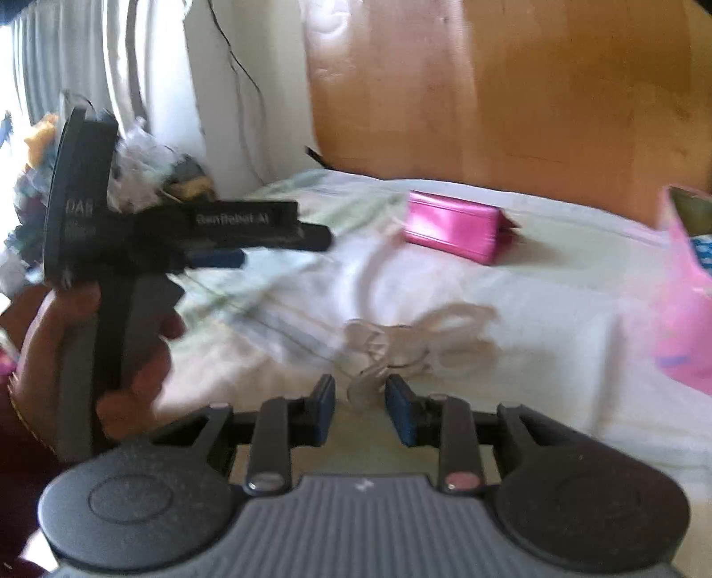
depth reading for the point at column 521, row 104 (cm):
36.5
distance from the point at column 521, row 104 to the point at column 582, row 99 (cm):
9.2
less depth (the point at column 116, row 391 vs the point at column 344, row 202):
point at column 116, row 391
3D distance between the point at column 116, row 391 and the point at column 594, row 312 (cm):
30.8
